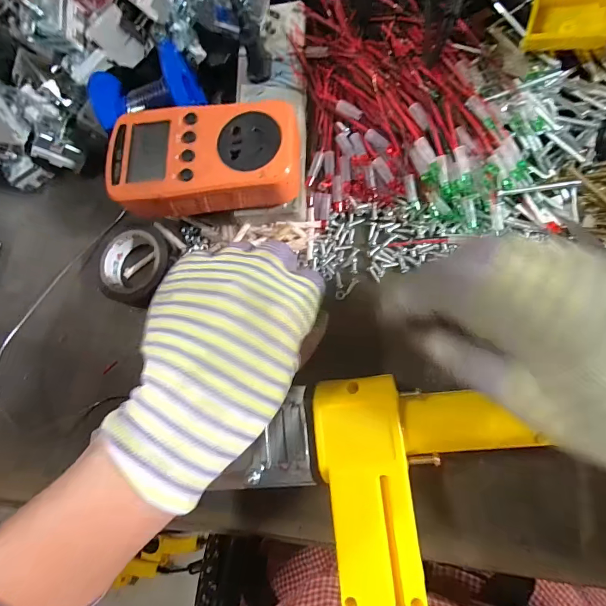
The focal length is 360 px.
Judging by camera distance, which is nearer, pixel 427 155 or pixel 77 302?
pixel 427 155

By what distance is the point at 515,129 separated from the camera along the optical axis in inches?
10.04

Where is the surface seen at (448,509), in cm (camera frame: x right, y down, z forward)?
(9.3, 13.2, 22.9)

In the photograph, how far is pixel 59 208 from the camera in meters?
0.32

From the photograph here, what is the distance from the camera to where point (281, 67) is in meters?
0.28

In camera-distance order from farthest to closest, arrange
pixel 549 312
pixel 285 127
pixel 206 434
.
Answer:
pixel 285 127 > pixel 206 434 > pixel 549 312

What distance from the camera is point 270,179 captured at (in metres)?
0.22

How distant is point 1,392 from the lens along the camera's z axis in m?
0.27

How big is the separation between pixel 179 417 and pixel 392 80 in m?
0.26

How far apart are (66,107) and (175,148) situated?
150 mm

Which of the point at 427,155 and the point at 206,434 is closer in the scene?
the point at 206,434

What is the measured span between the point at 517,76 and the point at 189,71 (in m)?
0.24

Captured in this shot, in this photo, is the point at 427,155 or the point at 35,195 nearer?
the point at 427,155

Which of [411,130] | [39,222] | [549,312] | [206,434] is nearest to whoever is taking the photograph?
[549,312]

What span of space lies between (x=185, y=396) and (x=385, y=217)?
191mm

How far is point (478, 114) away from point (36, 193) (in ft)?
1.21

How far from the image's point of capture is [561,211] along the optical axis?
25.1 cm

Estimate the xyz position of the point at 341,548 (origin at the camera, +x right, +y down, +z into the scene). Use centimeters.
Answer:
(2.0, 12.8, 18.8)

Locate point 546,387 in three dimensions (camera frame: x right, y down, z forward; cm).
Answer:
(9.4, 3.3, 13.9)

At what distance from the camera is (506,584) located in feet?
0.93

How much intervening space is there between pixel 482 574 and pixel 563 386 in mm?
243

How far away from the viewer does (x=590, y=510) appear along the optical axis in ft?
0.71

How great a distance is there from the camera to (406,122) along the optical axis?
0.817ft
